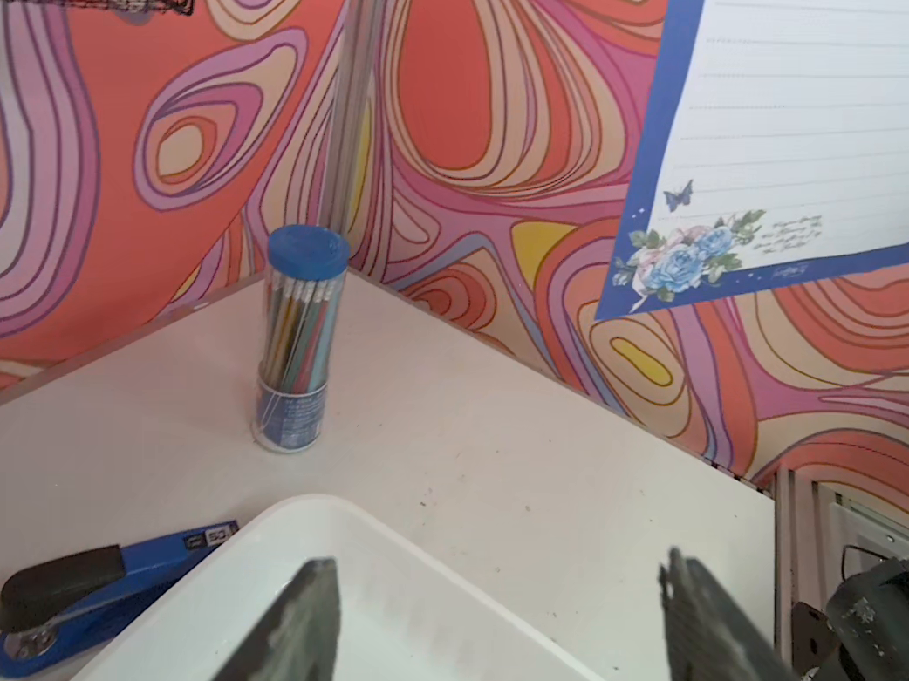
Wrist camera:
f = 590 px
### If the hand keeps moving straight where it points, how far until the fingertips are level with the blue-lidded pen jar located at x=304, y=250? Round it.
15 in

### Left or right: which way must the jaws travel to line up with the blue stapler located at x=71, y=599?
left

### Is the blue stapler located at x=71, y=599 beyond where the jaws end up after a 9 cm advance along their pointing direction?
yes

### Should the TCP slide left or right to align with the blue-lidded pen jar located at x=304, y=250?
left

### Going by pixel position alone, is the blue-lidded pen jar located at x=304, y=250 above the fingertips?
yes

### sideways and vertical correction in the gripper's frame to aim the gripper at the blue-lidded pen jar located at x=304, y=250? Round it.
6 in to the left; 5 in down

